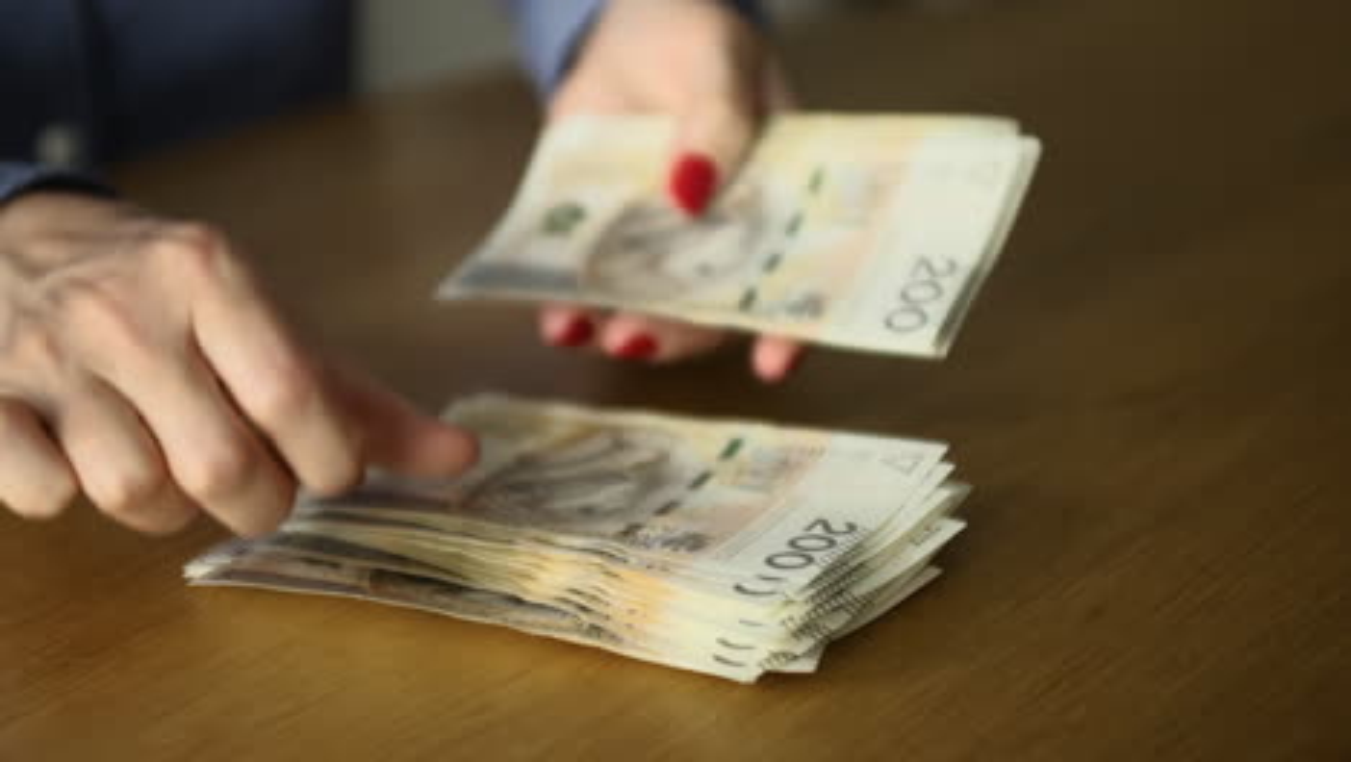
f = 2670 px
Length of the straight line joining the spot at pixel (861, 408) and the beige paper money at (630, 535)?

approx 3.9 inches

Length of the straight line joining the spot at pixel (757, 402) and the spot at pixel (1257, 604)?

approx 6.2 inches

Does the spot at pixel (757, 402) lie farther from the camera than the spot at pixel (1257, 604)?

yes

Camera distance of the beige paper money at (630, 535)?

Around 21.7 inches.

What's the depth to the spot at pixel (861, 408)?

24.8 inches, roughly.

